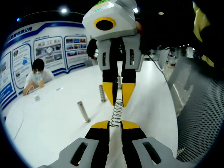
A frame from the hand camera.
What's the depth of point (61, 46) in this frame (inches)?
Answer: Point (61, 46) lies at roughly 60.9 in from the camera.
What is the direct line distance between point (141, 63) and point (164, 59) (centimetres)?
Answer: From point (141, 63) to point (164, 59) it is 118.1 cm.
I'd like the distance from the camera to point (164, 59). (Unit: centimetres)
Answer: The camera is separated from point (164, 59) by 92.0 cm.
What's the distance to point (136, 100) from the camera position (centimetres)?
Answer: Seen from the camera, point (136, 100) lies at a depth of 22.9 cm.
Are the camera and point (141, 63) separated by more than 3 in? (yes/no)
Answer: Yes
